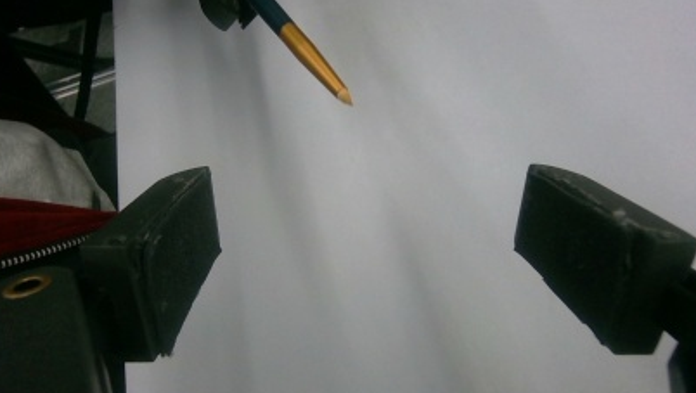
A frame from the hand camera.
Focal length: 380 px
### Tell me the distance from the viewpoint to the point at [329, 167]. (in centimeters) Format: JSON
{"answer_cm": 20.6}

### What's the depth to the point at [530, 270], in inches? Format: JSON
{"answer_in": 6.6}

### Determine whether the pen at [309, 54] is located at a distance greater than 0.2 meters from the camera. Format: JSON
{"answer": false}

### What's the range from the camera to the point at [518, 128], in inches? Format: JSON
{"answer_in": 7.9}

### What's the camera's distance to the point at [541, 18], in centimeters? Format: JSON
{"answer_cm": 23.3}

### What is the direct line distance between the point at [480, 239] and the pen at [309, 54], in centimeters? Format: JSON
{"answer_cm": 11.5}

